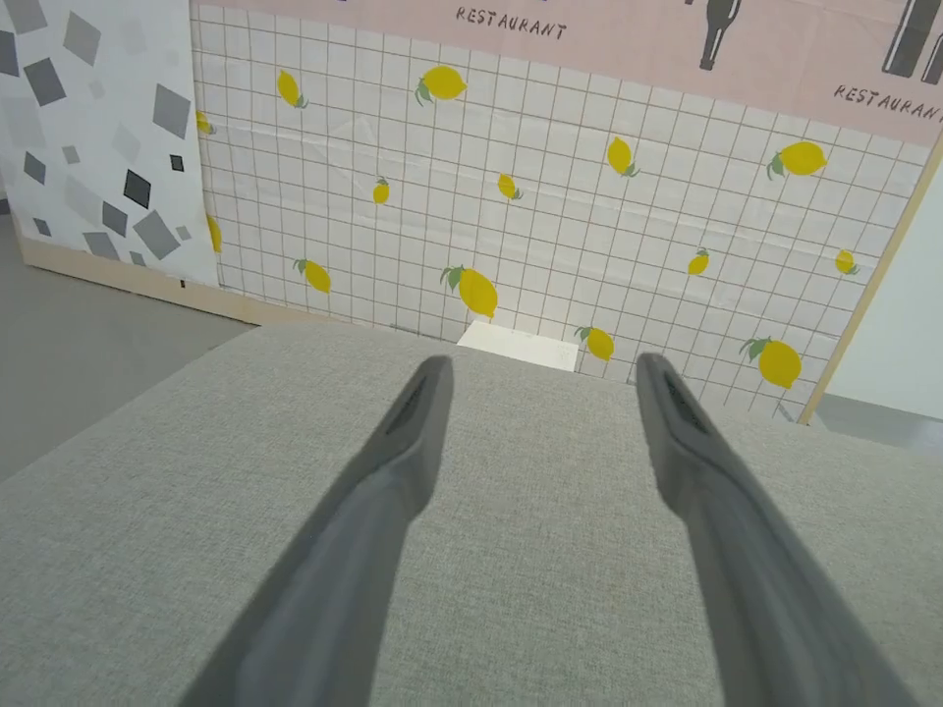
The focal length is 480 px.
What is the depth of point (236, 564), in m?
0.224
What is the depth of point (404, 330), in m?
1.032
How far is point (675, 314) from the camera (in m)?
0.914
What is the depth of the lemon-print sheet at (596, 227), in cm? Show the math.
Physical size ≈ 126.8 cm
Edges: (202, 145), (865, 283)
Size in pixels = √((865 − 202)² + (283 − 145)²) = 677 px
Distance from the camera = focal length × physical size / size in pixels = 480 × 126.8 / 677 = 89.9 cm
